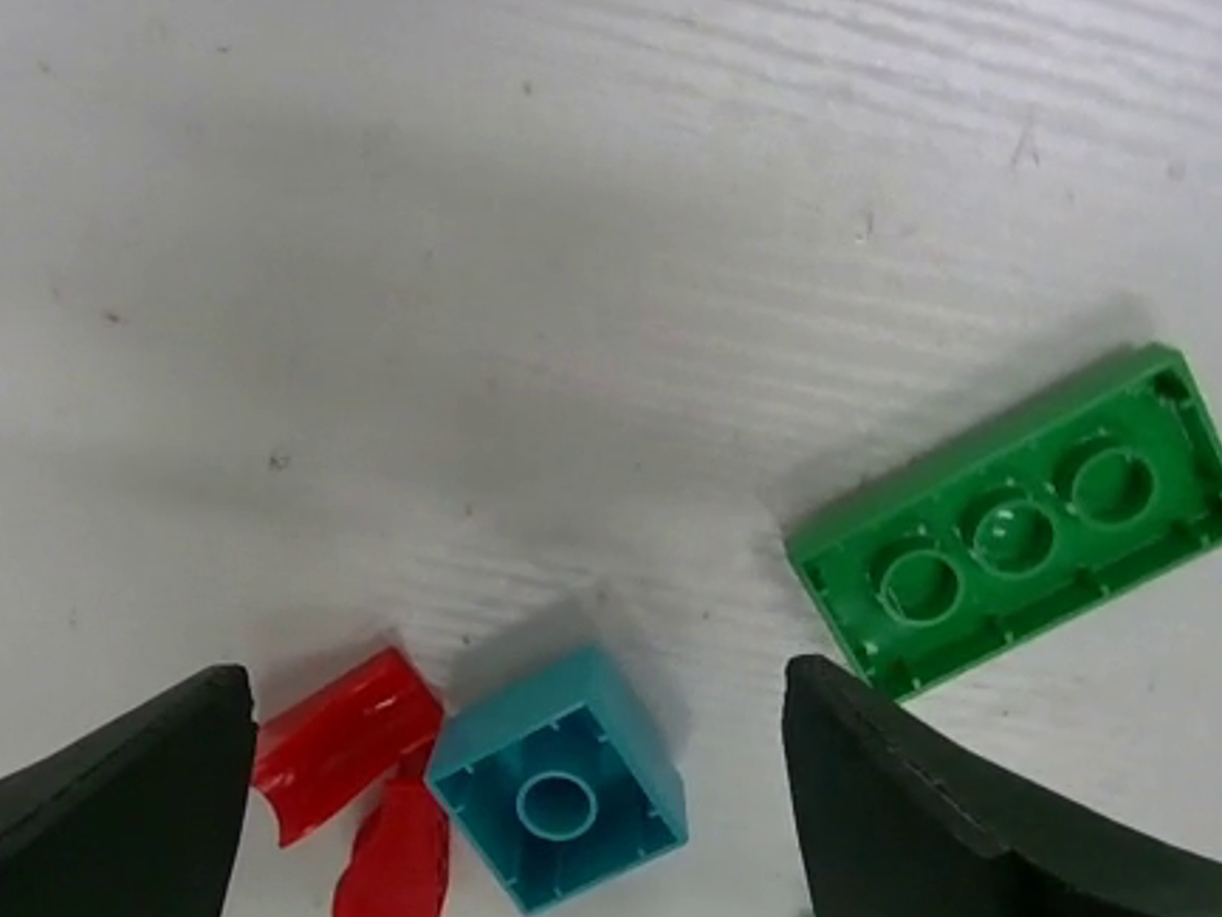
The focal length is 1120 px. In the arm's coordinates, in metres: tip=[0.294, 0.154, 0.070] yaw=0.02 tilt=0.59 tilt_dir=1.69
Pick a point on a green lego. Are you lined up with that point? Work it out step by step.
Green lego: at (1099, 486)
Spot straight below the gripper: (541, 580)
Gap right in the image ≈ 0.087 m
Gap up in the image ≈ 0.019 m
Image right, in the arm's axes = (cos(yaw), sin(yaw)) = (cos(0.02), sin(0.02)) = (1.000, 0.020)
Image up, in the arm's axes = (-sin(yaw), cos(yaw)) = (-0.020, 1.000)
Move = gap right * image right + gap up * image up = 0.087 * (1.000, 0.020) + 0.019 * (-0.020, 1.000) = (0.087, 0.021) m
Goal = tip + move = (0.294, 0.154) + (0.087, 0.021) = (0.381, 0.175) m
Distance to move = sqrt(0.087^2 + 0.021^2) = 0.089 m
Lined up (within 0.02 m)? 0.089 >= 0.02, so no
